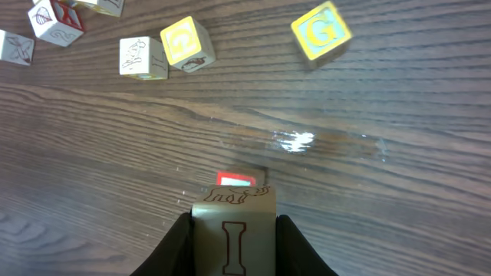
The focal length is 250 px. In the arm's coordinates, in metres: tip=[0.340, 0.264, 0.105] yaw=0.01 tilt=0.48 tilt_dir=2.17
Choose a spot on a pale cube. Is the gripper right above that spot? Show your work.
Pale cube: at (233, 229)
Where the gripper would land: (242, 228)
Offset right in the image ≈ 0.000 m
Offset up in the image ≈ 0.005 m
Image right, in the arm's axes = (cos(yaw), sin(yaw)) = (cos(0.01), sin(0.01)) = (1.000, 0.010)
Image up, in the arm's axes = (-sin(yaw), cos(yaw)) = (-0.010, 1.000)
Move = offset right × image right + offset up × image up = 0.000 × (1.000, 0.010) + 0.005 × (-0.010, 1.000) = (0.000, 0.005) m
Goal = tip + move = (0.340, 0.264) + (0.000, 0.005) = (0.340, 0.269) m
Length of the move = √(0.000² + 0.005²) = 0.005 m
Lined up (within 0.02 m)? 0.005 < 0.02, so yes
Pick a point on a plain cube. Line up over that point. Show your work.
Plain cube: at (142, 57)
Where the gripper would land: (242, 228)
Offset right in the image ≈ -0.113 m
Offset up in the image ≈ 0.097 m
Image right, in the arm's axes = (cos(yaw), sin(yaw)) = (cos(0.01), sin(0.01)) = (1.000, 0.010)
Image up, in the arm's axes = (-sin(yaw), cos(yaw)) = (-0.010, 1.000)
Move = offset right × image right + offset up × image up = -0.113 × (1.000, 0.010) + 0.097 × (-0.010, 1.000) = (-0.114, 0.096) m
Goal = tip + move = (0.340, 0.264) + (-0.114, 0.096) = (0.226, 0.360) m
Length of the move = √((-0.114)² + 0.096²) = 0.149 m
Already lined up (within 0.02 m)? 0.149 ≥ 0.02, so no
